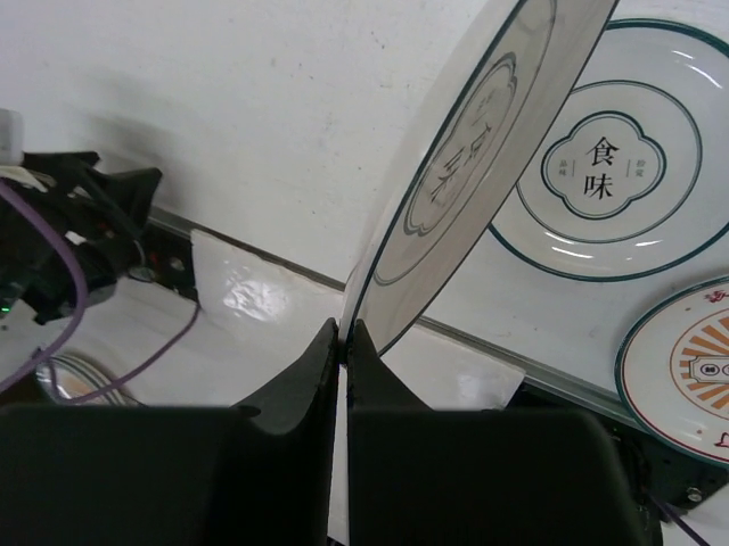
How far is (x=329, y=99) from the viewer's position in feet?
1.236

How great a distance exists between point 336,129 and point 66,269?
30.8cm

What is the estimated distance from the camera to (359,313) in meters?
0.134

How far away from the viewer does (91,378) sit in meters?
0.840

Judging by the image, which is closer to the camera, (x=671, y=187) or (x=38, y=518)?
(x=38, y=518)

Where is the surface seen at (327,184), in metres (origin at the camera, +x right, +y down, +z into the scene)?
(-0.036, -0.090, 0.424)

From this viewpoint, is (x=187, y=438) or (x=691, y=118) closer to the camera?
(x=187, y=438)

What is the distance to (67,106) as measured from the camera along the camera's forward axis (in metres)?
0.519

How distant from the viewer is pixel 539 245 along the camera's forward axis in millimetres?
368

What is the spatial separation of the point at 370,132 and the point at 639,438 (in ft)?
1.251

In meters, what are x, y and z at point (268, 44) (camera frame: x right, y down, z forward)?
(-0.081, -0.198, 0.373)

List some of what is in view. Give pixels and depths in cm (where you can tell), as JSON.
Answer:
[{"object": "orange sunburst plate", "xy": [686, 373], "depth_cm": 37.0}, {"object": "dark-ringed plate", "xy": [478, 149]}]

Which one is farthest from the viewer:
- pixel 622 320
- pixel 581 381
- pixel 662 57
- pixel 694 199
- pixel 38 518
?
pixel 581 381

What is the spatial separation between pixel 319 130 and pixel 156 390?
0.649 metres

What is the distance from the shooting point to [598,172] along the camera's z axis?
0.319 meters

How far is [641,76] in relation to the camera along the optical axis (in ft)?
0.916

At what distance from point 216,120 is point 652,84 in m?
0.365

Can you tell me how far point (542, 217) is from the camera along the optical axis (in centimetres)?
35.4
